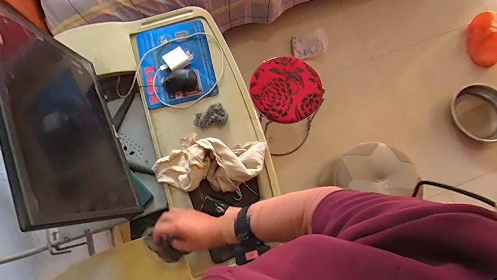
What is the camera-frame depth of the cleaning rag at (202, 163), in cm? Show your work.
Edges: (157, 160), (261, 171)
Physical span parallel to the image plane ≈ 26.9 cm
Span in pixels = √((261 − 157)² + (171 − 160)²) = 105 px
Focal length ≈ 270 px
Depth = focal length × physical span / span in pixels = 270 × 26.9 / 105 = 69.2 cm
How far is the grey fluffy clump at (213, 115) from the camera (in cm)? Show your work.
Edges: (196, 126), (224, 109)
Physical span parallel to the image plane ≈ 9.2 cm
Span in pixels = √((224 − 196)² + (126 − 109)²) = 33 px
Depth = focal length × physical span / span in pixels = 270 × 9.2 / 33 = 75.3 cm
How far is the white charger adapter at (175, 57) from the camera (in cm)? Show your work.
Edges: (166, 65), (189, 51)
Physical span parallel to the image plane ≈ 7.7 cm
Span in pixels = √((189 − 166)² + (65 − 51)²) = 27 px
Depth = focal length × physical span / span in pixels = 270 × 7.7 / 27 = 77.0 cm
